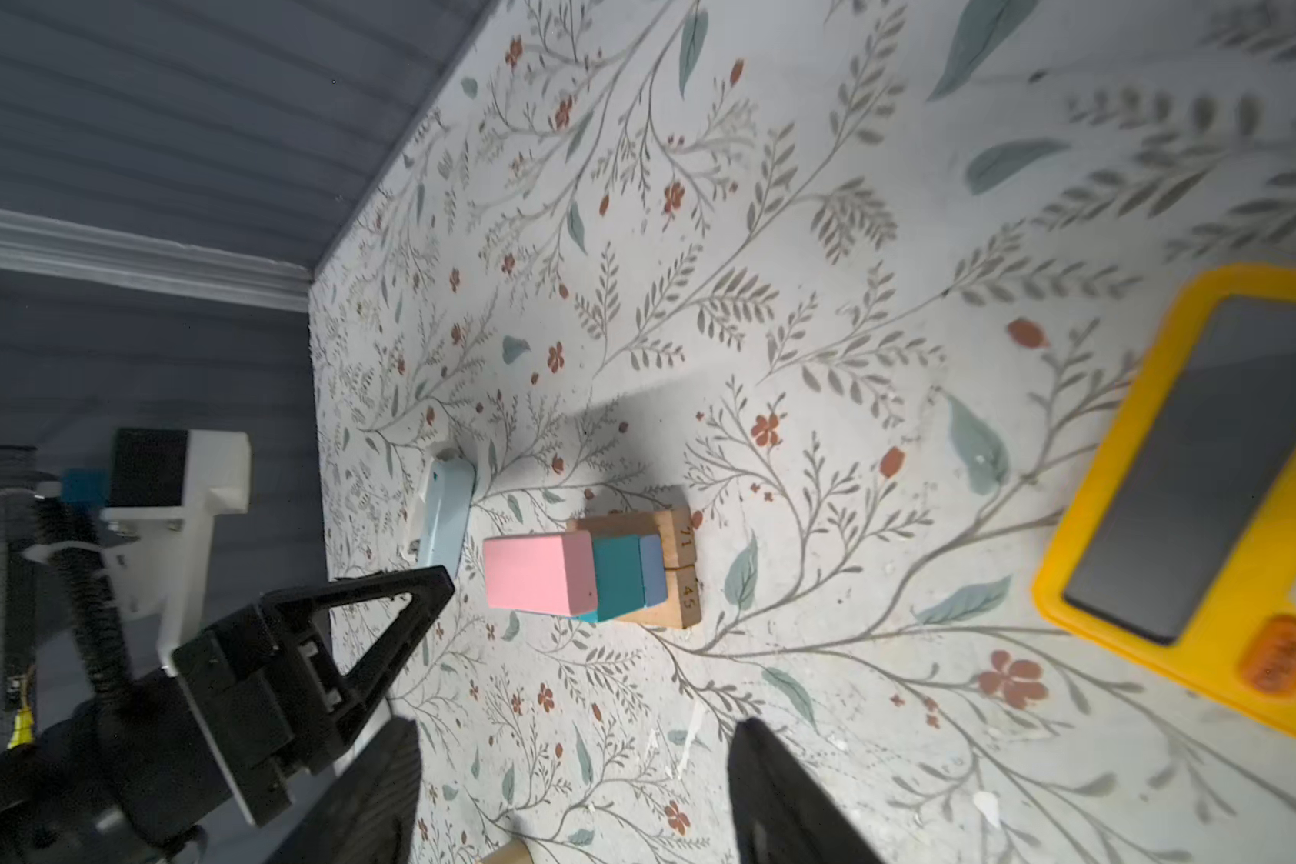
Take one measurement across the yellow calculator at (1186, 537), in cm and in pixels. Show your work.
True span ≈ 8.5 cm
Opposite edges: (1186, 288), (1186, 685)
Span in pixels = 685 − 288 = 397 px
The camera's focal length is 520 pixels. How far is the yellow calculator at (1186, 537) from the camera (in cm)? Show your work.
Distance from the camera = focal length × true span / span in pixels = 520 × 8.5 / 397 = 11.1 cm
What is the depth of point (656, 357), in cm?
25.5
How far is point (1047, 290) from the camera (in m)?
0.15
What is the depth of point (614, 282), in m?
0.28
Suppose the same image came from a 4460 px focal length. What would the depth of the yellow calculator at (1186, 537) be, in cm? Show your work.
Distance from the camera = focal length × true span / span in pixels = 4460 × 8.5 / 397 = 95.5 cm
